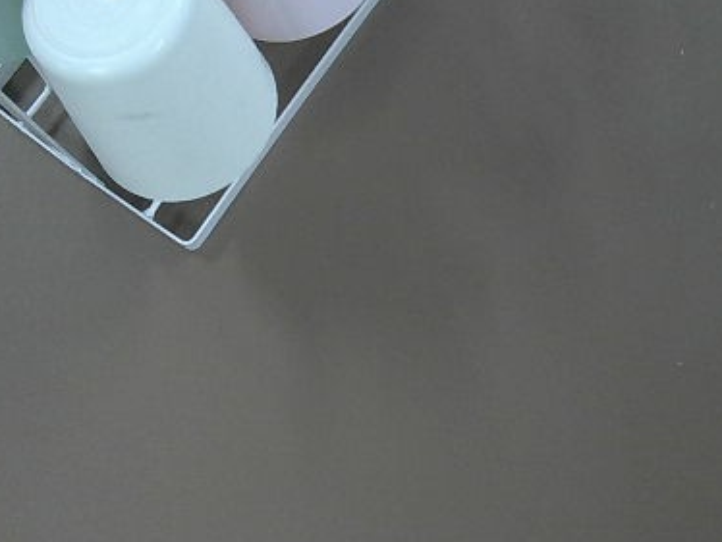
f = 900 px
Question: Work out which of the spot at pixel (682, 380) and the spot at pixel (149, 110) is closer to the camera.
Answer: spot at pixel (149, 110)

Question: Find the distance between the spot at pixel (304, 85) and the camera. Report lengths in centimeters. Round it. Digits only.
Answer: 43

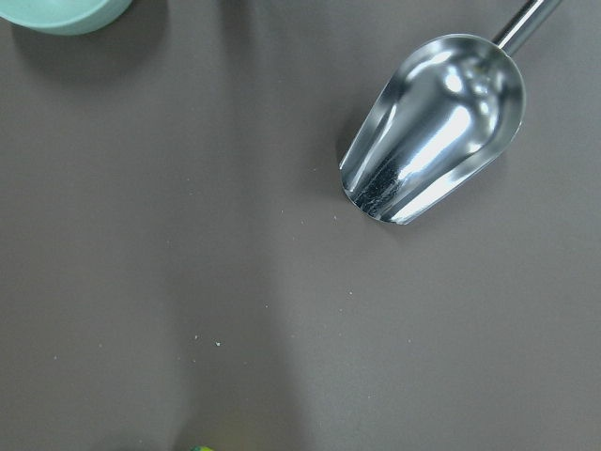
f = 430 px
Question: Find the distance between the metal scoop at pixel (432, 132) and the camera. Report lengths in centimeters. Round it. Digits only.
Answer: 33

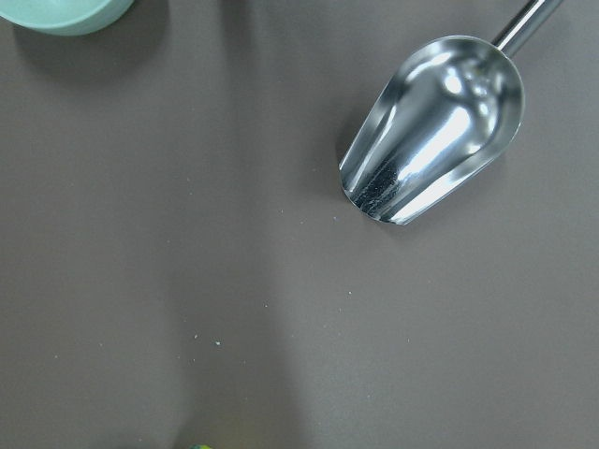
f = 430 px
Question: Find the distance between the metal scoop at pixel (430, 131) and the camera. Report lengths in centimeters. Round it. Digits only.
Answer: 33

